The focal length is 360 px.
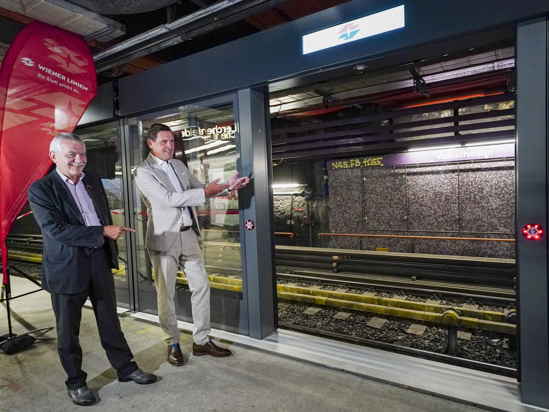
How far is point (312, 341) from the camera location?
3400 millimetres

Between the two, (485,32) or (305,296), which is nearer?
(485,32)

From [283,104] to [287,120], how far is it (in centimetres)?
256

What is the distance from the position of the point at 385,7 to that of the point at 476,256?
7536 mm

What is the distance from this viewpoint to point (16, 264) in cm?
1004

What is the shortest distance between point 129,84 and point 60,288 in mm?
2763

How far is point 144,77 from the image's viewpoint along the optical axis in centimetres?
416

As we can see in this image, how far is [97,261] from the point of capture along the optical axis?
8.68ft

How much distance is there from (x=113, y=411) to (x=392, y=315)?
3898 mm

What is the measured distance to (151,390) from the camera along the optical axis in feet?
8.88

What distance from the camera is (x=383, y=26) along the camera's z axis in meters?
2.65

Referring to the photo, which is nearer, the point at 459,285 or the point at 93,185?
the point at 93,185

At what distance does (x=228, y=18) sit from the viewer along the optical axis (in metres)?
3.54

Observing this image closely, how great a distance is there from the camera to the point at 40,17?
3.61 meters

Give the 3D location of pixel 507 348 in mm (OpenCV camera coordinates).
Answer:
(2663, 1629, 4105)

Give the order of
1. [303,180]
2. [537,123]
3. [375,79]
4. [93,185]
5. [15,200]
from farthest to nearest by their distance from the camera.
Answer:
[303,180] → [375,79] → [15,200] → [93,185] → [537,123]

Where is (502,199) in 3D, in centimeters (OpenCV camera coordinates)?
(510, -14, 802)

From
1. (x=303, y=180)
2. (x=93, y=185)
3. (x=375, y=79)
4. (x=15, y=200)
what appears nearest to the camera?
(x=93, y=185)

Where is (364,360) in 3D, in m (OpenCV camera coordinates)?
(0.75, 1.29, 3.00)

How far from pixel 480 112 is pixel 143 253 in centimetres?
758

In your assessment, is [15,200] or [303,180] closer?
[15,200]

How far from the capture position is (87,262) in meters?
2.57

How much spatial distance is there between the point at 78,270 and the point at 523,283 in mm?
2977
